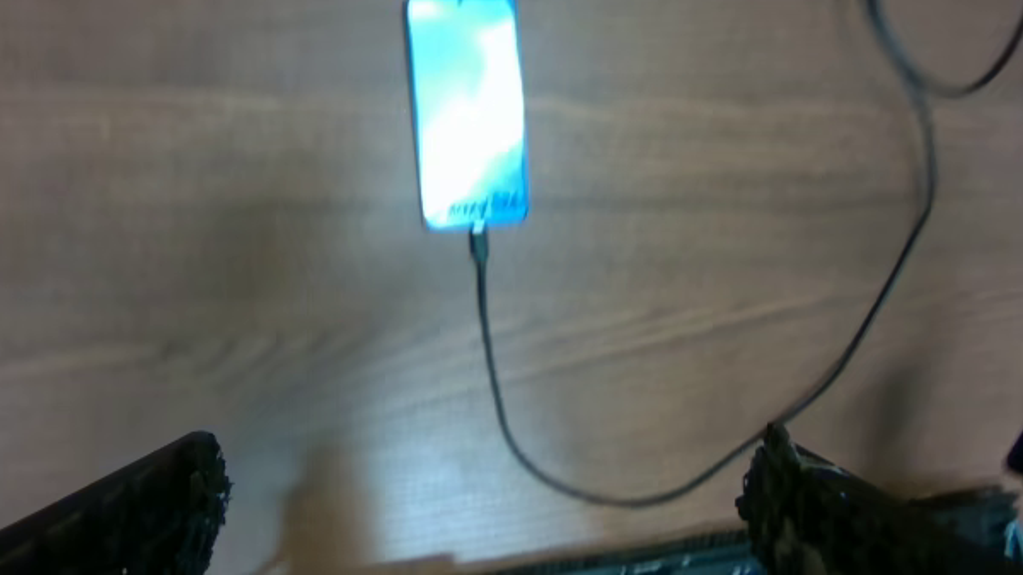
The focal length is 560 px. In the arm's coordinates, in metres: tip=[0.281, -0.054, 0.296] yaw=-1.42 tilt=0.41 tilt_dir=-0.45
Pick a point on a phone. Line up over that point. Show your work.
Phone: at (462, 19)
Spot straight below the gripper: (391, 266)
Error right in the picture ≈ 0.049 m
Error up in the picture ≈ 0.167 m
Picture right, in the arm's axes = (cos(yaw), sin(yaw)) = (cos(-1.42), sin(-1.42)) = (0.150, -0.989)
Picture up, in the arm's axes = (-sin(yaw), cos(yaw)) = (0.989, 0.150)
Move = error right · picture right + error up · picture up = 0.049 · (0.150, -0.989) + 0.167 · (0.989, 0.150) = (0.173, -0.023) m
Target = tip + move = (0.281, -0.054) + (0.173, -0.023) = (0.454, -0.077) m
Distance to move = √(0.173² + (-0.023)²) = 0.175 m
Lined up to begin with (within 0.02 m)? 0.175 ≥ 0.02, so no
